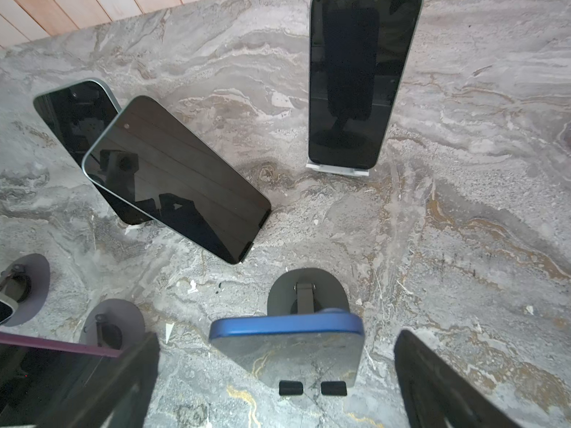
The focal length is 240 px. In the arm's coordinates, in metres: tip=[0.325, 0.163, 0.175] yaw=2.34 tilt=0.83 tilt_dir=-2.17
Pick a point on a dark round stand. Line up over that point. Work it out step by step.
Dark round stand: pixel (307, 290)
Where the gripper would land: (277, 340)
Offset right in the picture ≈ 0.000 m
Offset up in the picture ≈ 0.022 m
Picture right, in the arm's axes = (cos(yaw), sin(yaw)) = (cos(2.34), sin(2.34)) = (-0.696, 0.718)
Picture up, in the arm's axes = (-sin(yaw), cos(yaw)) = (-0.718, -0.696)
Move = offset right × picture right + offset up × picture up = 0.000 × (-0.696, 0.718) + 0.022 × (-0.718, -0.696) = (-0.016, -0.015) m
Target = tip + move = (0.325, 0.163) + (-0.016, -0.015) = (0.309, 0.148) m
Distance to move = √((-0.016)² + (-0.015)²) = 0.022 m
Lined up to begin with (within 0.02 m)? 0.022 ≥ 0.02, so no
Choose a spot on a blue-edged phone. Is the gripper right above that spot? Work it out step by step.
Blue-edged phone: pixel (286, 351)
Where the gripper would land: (277, 340)
Offset right in the picture ≈ -0.001 m
Offset up in the picture ≈ -0.009 m
Picture right, in the arm's axes = (cos(yaw), sin(yaw)) = (cos(2.34), sin(2.34)) = (-0.696, 0.718)
Picture up, in the arm's axes = (-sin(yaw), cos(yaw)) = (-0.718, -0.696)
Move = offset right × picture right + offset up × picture up = -0.001 × (-0.696, 0.718) + (-0.009) × (-0.718, -0.696) = (0.007, 0.006) m
Target = tip + move = (0.325, 0.163) + (0.007, 0.006) = (0.332, 0.169) m
Distance to move = √(0.007² + 0.006²) = 0.009 m
Lined up (within 0.02 m)? 0.009 < 0.02, so yes
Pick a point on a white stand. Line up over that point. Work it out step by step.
White stand: pixel (340, 170)
Where the gripper would land: (277, 340)
Offset right in the picture ≈ 0.043 m
Offset up in the picture ≈ 0.139 m
Picture right, in the arm's axes = (cos(yaw), sin(yaw)) = (cos(2.34), sin(2.34)) = (-0.696, 0.718)
Picture up, in the arm's axes = (-sin(yaw), cos(yaw)) = (-0.718, -0.696)
Move = offset right × picture right + offset up × picture up = 0.043 × (-0.696, 0.718) + 0.139 × (-0.718, -0.696) = (-0.130, -0.066) m
Target = tip + move = (0.325, 0.163) + (-0.130, -0.066) = (0.195, 0.097) m
Distance to move = √((-0.130)² + (-0.066)²) = 0.146 m
Lined up to begin with (within 0.02 m)? 0.146 ≥ 0.02, so no
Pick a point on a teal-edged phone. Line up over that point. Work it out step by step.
Teal-edged phone: pixel (174, 176)
Where the gripper would land: (277, 340)
Offset right in the picture ≈ -0.094 m
Offset up in the picture ≈ 0.103 m
Picture right, in the arm's axes = (cos(yaw), sin(yaw)) = (cos(2.34), sin(2.34)) = (-0.696, 0.718)
Picture up, in the arm's axes = (-sin(yaw), cos(yaw)) = (-0.718, -0.696)
Move = offset right × picture right + offset up × picture up = -0.094 × (-0.696, 0.718) + 0.103 × (-0.718, -0.696) = (-0.009, -0.139) m
Target = tip + move = (0.325, 0.163) + (-0.009, -0.139) = (0.316, 0.024) m
Distance to move = √((-0.009)² + (-0.139)²) = 0.139 m
Lined up to begin with (within 0.02 m)? 0.139 ≥ 0.02, so no
